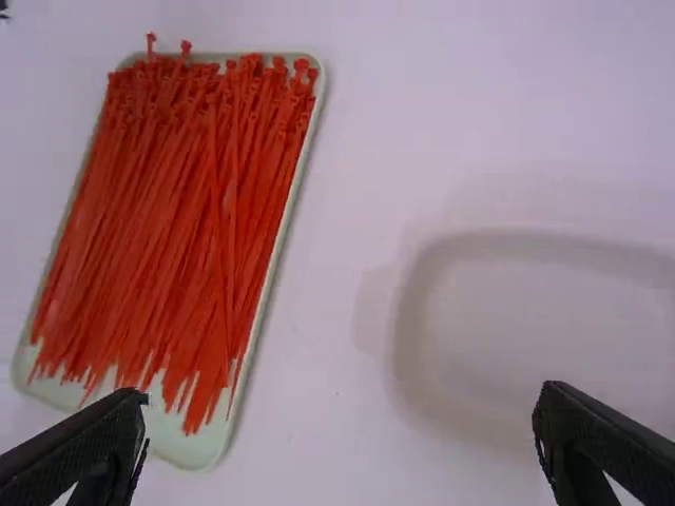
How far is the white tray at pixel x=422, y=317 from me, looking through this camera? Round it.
Close to 30 centimetres.
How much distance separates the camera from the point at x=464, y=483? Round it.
It's about 27 centimetres away.
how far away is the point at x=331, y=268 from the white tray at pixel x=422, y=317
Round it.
8 centimetres
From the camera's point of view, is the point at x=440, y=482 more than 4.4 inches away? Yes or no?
Yes
